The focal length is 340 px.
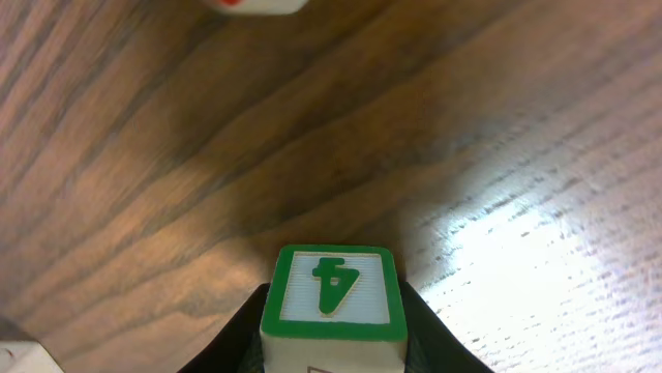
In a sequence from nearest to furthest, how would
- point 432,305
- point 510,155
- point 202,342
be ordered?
point 510,155 < point 432,305 < point 202,342

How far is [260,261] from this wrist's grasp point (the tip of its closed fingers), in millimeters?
24

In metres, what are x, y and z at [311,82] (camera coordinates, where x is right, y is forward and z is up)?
(-0.004, 0.075, 0.023)

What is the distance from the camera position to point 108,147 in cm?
9.3

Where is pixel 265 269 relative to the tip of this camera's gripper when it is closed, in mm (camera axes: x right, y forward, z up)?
(-19, 7, 9)

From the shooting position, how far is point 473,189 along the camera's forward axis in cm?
7.9

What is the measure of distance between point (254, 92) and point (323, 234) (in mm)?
41

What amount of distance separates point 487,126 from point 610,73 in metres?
0.024

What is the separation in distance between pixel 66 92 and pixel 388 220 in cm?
9.1

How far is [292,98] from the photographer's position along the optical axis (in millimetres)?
78

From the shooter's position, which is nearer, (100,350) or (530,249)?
(530,249)

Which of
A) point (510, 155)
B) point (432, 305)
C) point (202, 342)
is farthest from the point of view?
point (202, 342)

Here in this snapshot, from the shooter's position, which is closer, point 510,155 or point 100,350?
point 510,155

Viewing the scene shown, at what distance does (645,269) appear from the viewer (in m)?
0.081

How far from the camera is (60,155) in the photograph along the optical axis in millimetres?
97

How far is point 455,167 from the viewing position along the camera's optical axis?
0.078 m

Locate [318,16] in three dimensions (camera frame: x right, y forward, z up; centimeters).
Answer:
(-0.2, 6.9, 3.5)

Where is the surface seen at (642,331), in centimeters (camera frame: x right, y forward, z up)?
(8.3, 8.8, -3.9)

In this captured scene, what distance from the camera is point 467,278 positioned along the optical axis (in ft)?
0.297

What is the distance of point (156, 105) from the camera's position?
84mm

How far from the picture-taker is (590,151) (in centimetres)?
7.1

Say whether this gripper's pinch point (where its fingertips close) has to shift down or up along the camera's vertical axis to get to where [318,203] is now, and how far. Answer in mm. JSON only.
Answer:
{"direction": "up", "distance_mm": 30}

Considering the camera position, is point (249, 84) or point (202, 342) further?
point (202, 342)

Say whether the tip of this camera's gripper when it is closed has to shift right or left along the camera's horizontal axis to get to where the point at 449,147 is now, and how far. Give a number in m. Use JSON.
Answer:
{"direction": "right", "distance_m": 0.028}

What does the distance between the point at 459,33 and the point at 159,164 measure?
0.081 m
